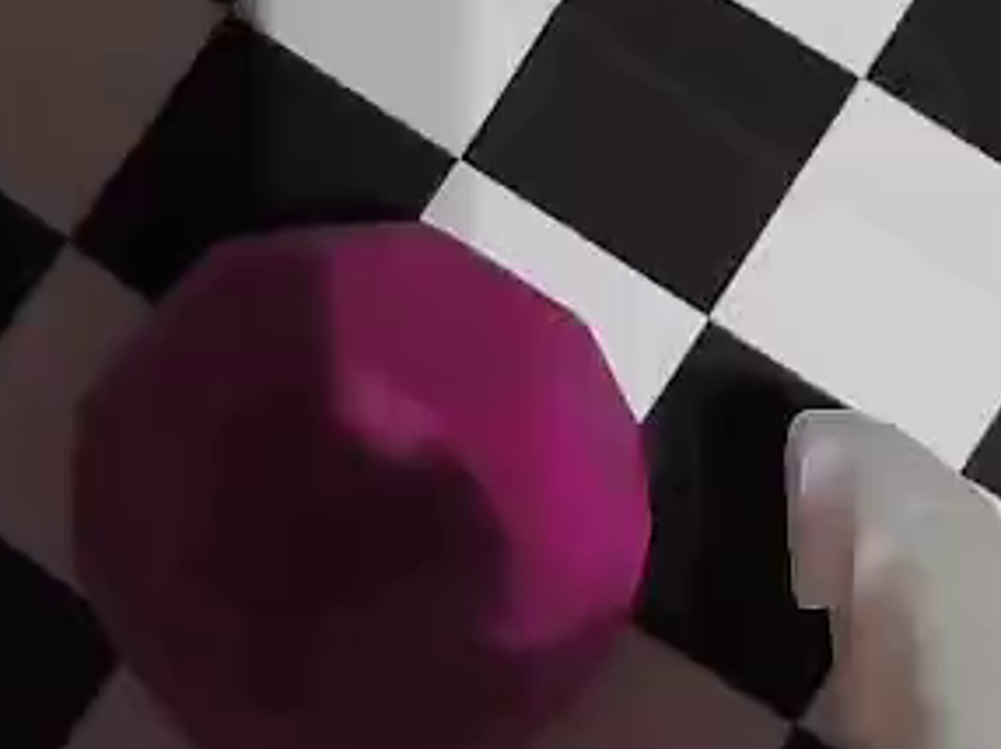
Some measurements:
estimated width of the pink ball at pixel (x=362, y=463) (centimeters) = 3.1
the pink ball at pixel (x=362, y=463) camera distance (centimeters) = 9.8
